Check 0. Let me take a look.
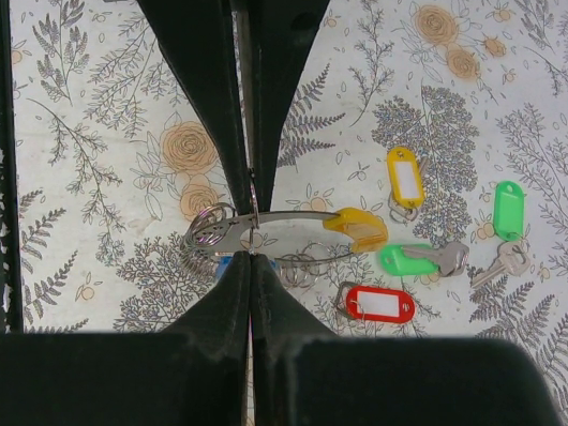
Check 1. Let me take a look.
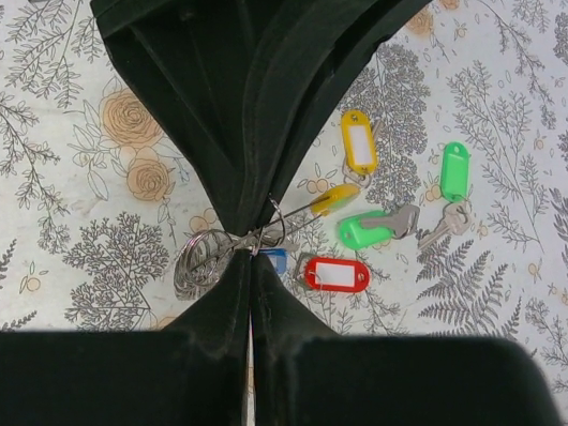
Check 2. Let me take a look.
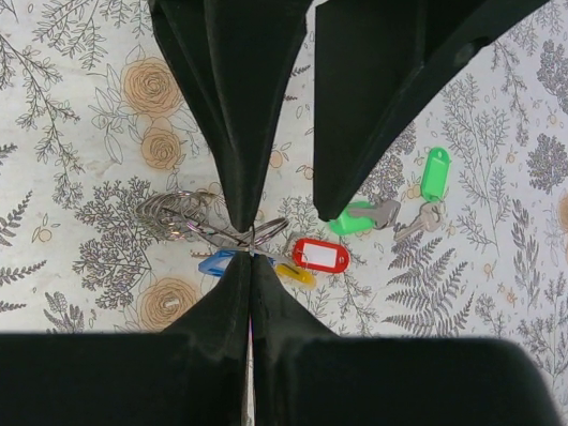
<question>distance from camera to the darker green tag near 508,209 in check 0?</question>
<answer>310 millimeters</answer>
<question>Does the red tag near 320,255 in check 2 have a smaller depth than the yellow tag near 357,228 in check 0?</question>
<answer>nope</answer>
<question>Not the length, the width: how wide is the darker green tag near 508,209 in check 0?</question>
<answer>24 millimeters</answer>
